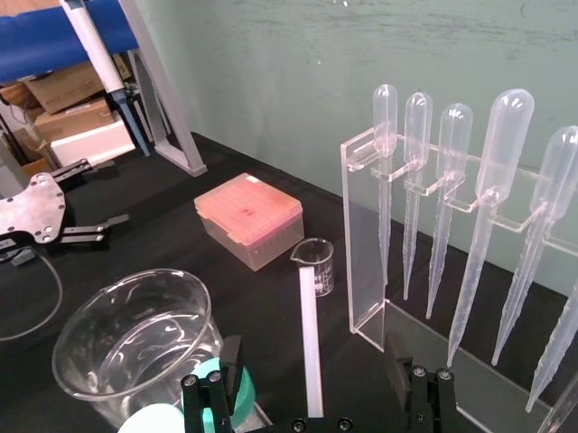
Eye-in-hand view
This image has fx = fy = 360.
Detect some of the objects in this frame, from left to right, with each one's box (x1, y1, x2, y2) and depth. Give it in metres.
1. cardboard box: [23, 62, 104, 114]; 1.494 m
2. cardboard box: [23, 158, 52, 178]; 1.826 m
3. cardboard box: [34, 97, 113, 142]; 1.496 m
4. small glass beaker: [52, 269, 222, 428]; 0.255 m
5. small glass beaker: [291, 238, 334, 297]; 0.364 m
6. clear acrylic rack: [340, 128, 578, 433]; 0.257 m
7. clear plastic pipette: [373, 84, 397, 286]; 0.192 m
8. clear plastic pipette: [403, 92, 433, 299]; 0.177 m
9. clear plastic pipette: [426, 104, 473, 319]; 0.160 m
10. clear plastic pipette: [447, 89, 534, 366]; 0.135 m
11. clear plastic pipette: [492, 126, 578, 365]; 0.140 m
12. clear plastic pipette: [526, 282, 578, 412]; 0.201 m

